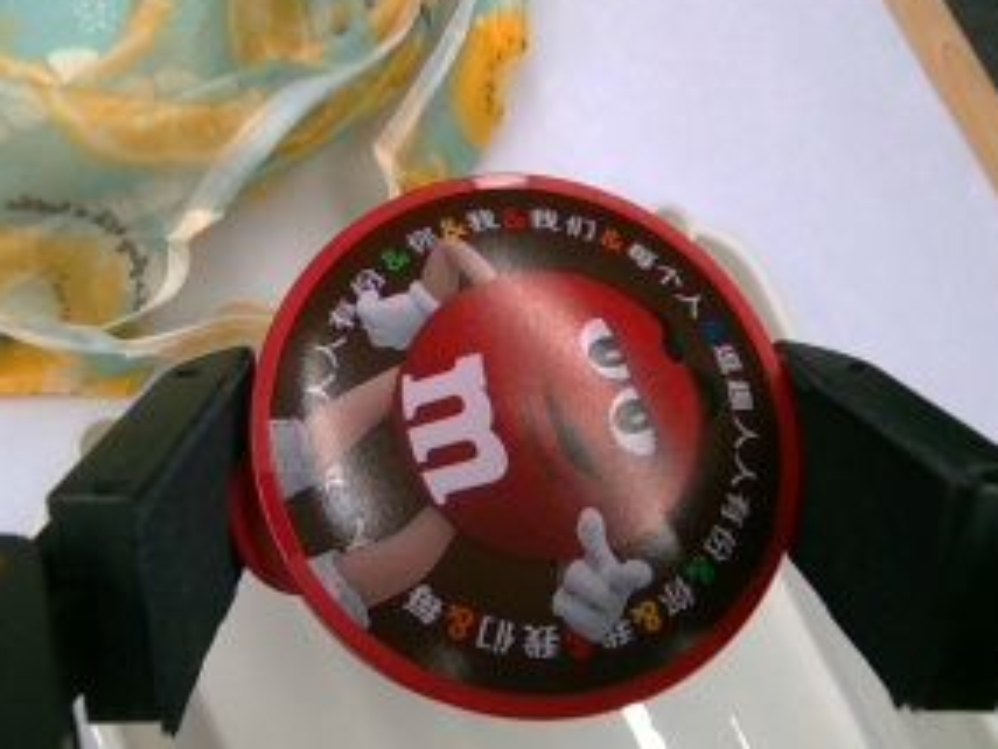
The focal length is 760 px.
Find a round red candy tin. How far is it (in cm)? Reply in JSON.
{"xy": [527, 449], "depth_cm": 8.7}
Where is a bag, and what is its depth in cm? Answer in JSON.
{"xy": [12, 92], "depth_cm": 15.5}
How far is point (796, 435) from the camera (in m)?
0.090
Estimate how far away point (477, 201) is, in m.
0.093
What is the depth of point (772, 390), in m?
0.091
